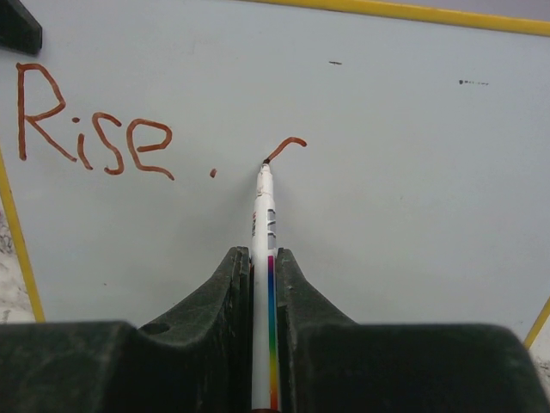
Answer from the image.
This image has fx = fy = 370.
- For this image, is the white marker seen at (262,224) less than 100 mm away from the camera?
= no
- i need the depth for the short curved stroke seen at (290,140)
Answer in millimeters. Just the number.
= 193
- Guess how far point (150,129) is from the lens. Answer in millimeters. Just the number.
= 191
